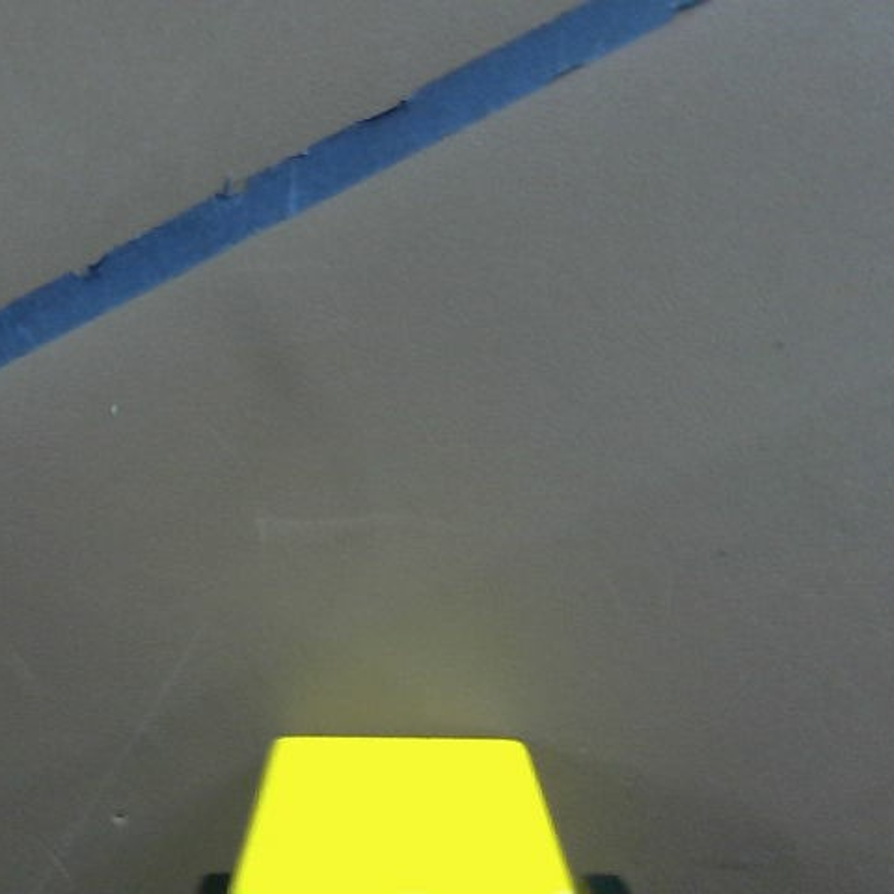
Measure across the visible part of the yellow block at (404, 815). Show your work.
True size ≈ 4.9 cm
Endpoints: (254, 815), (548, 815)
Size in the image = 548 − 254 = 294 px
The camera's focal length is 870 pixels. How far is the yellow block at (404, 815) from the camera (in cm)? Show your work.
Distance from the camera = focal length × true size / size in the image = 870 × 4.9 / 294 = 14.5 cm
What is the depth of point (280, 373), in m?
0.164
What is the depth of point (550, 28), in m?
0.154
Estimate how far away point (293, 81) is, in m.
0.157
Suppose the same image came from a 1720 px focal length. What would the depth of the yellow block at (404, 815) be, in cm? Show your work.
Distance from the camera = focal length × true size / size in the image = 1720 × 4.9 / 294 = 28.7 cm
